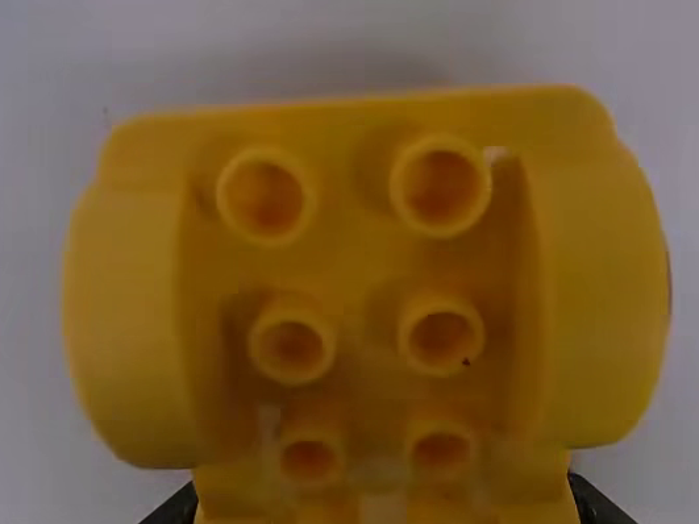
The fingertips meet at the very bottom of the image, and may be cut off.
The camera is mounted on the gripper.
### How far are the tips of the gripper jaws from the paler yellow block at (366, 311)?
~5.0 cm

